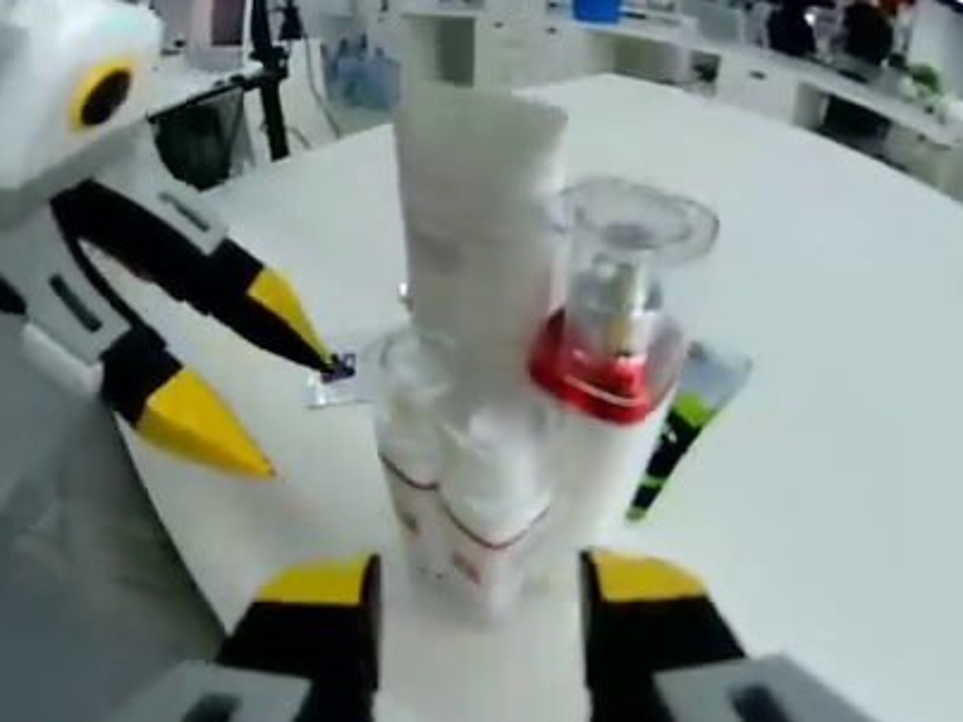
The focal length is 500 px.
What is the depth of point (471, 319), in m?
0.14
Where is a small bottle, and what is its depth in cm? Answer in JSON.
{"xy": [495, 488], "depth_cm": 12.6}
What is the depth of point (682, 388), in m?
0.28
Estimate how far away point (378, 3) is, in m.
3.20
